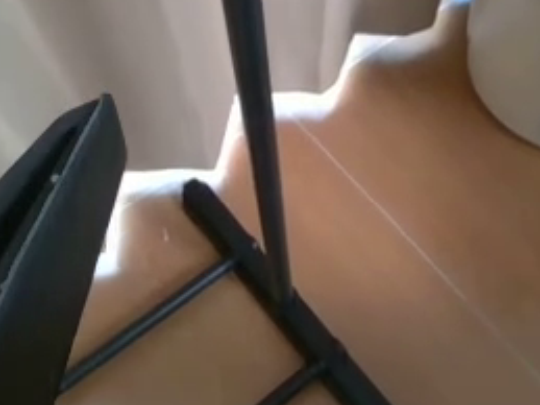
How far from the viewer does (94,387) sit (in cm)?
80.4

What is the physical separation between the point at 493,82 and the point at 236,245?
397 millimetres

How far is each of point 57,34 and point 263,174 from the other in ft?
0.859

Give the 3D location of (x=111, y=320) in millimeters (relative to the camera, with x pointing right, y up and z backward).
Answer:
(-186, -138, -842)

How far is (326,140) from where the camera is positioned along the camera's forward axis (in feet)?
3.091

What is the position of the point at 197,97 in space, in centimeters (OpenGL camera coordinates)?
(-8.0, 11.8, -76.2)

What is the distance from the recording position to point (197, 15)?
0.671 metres

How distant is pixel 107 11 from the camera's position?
62.3cm

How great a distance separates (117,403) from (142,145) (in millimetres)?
293

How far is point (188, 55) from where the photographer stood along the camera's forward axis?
69.9 centimetres

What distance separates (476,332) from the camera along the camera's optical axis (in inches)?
31.51

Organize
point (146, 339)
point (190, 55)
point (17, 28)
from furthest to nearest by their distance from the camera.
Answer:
point (146, 339) → point (190, 55) → point (17, 28)

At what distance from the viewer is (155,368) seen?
0.809 metres

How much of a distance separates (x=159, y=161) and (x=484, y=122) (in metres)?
0.451

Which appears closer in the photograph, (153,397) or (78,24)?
(78,24)

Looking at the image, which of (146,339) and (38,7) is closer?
(38,7)

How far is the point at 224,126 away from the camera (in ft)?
2.897

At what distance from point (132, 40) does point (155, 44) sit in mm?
22

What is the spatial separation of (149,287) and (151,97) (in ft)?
0.803

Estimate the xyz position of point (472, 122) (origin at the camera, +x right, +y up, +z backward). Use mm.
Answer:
(287, 114, -941)

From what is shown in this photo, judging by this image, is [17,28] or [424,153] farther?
[424,153]

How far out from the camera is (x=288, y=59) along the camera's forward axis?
875 millimetres

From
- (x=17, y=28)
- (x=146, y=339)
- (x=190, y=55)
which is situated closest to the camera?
(x=17, y=28)
